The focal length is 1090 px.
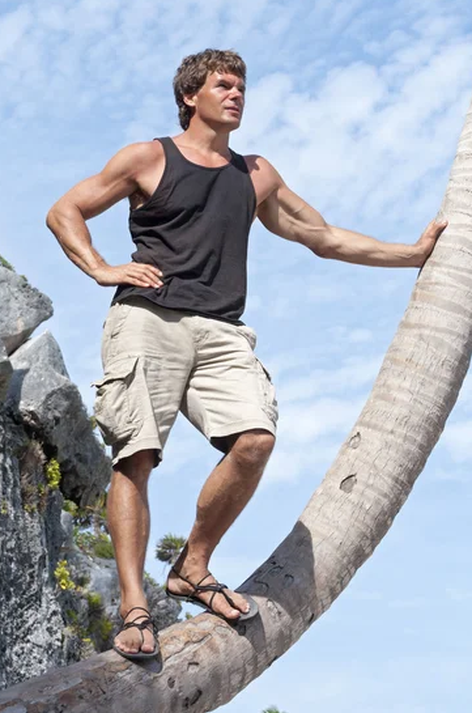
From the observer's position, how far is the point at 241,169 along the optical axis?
5.81 meters

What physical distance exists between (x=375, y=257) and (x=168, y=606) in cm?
1346

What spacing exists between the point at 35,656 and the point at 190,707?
10143mm

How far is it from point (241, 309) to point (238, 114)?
1045mm

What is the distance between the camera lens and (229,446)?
206 inches

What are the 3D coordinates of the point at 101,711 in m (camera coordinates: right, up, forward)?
(-0.54, -1.43, 4.40)

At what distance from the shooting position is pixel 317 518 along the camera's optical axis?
5.60 metres

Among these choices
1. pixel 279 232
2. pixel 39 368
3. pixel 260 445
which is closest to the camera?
pixel 260 445

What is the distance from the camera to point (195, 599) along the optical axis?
531 cm

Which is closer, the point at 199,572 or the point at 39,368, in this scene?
the point at 199,572

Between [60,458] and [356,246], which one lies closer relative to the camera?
[356,246]

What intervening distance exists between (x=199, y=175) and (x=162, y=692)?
252 centimetres

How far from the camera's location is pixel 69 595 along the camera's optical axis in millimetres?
15750

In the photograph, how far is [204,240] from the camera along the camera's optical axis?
17.8 ft

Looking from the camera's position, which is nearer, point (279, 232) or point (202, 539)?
point (202, 539)

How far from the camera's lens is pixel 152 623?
192 inches

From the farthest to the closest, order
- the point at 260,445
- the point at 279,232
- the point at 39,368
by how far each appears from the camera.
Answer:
the point at 39,368 → the point at 279,232 → the point at 260,445

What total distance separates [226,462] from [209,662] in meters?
0.92

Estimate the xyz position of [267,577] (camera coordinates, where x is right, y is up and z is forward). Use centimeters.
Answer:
(15, -109, 537)

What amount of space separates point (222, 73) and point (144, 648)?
2912 millimetres

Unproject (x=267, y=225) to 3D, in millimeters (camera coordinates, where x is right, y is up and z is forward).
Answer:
(180, 752, 6269)

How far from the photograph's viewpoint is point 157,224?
18.1 feet

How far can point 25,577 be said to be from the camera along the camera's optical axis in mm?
14601
